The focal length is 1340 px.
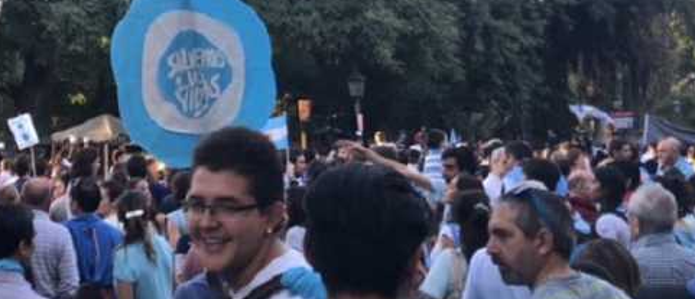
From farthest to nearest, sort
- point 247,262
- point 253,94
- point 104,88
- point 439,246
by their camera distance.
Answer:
point 104,88
point 439,246
point 253,94
point 247,262

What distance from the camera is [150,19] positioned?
5.82 m

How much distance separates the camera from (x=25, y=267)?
6257 millimetres

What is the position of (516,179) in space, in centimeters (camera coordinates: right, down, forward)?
(121, 22, 987)

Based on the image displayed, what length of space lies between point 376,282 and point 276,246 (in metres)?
1.02

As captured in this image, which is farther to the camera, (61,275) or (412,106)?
(412,106)

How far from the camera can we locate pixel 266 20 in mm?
32232

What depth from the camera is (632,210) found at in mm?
6716

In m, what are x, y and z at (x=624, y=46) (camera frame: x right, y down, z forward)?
(9.26, -3.42, 46.71)

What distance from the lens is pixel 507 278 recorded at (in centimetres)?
499

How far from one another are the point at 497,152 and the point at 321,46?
2284cm

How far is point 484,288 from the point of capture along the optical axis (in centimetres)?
579

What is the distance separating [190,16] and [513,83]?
1425 inches

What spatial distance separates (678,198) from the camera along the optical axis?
338 inches

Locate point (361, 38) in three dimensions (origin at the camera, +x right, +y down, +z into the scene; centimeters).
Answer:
(34, -275, 3366)

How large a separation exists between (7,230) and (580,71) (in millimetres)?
44350

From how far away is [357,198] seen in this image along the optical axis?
7.71 feet

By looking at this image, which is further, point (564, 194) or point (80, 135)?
point (80, 135)

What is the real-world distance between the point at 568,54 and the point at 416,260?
44.8 metres

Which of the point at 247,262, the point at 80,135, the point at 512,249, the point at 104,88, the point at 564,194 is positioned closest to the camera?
the point at 247,262

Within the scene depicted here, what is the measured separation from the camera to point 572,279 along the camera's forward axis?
173 inches

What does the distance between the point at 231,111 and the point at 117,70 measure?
53 cm
